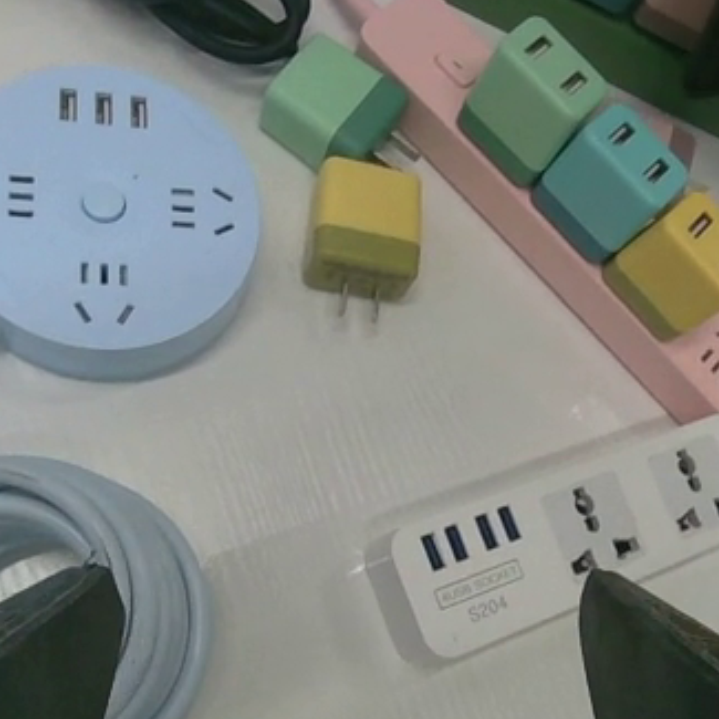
Question: Suppose the image were accidentally flipped left-to-right. On which side of centre would the plug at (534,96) then be, left or right?
Answer: Left

Question: If the camera image were accidentally flipped horizontally once, which side of the gripper would the plug be on, left or right?
Answer: Left

